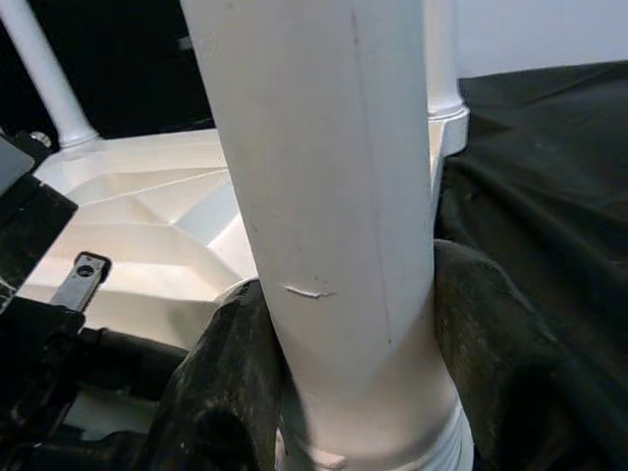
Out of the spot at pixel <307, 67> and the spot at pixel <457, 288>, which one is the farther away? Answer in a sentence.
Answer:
In this photo, of the spot at pixel <307, 67> and the spot at pixel <457, 288>, the more distant one is the spot at pixel <457, 288>.
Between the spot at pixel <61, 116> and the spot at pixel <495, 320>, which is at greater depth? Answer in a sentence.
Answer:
Between the spot at pixel <61, 116> and the spot at pixel <495, 320>, the one lying at greater depth is the spot at pixel <61, 116>.
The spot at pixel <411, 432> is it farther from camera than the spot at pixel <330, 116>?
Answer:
Yes
